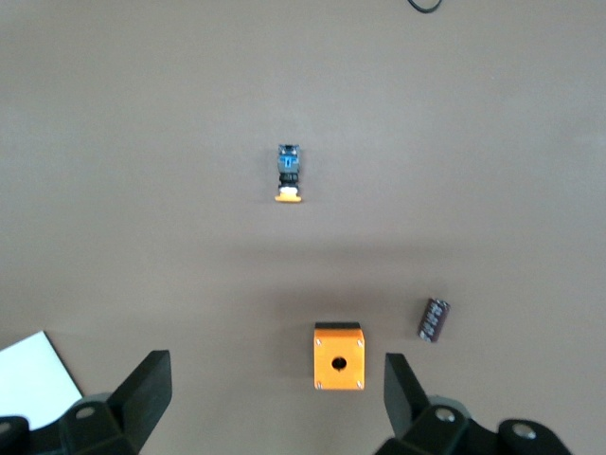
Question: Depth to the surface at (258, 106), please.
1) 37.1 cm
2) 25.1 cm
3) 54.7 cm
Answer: 3) 54.7 cm

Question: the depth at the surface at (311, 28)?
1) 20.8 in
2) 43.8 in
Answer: 1) 20.8 in

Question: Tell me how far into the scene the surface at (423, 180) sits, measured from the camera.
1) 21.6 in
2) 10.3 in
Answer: 1) 21.6 in

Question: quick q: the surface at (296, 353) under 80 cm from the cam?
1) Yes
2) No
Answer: 1) Yes

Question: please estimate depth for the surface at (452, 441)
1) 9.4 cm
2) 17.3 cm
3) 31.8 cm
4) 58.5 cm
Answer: 1) 9.4 cm

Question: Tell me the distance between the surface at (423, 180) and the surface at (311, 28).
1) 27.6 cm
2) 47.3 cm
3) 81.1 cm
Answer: 1) 27.6 cm

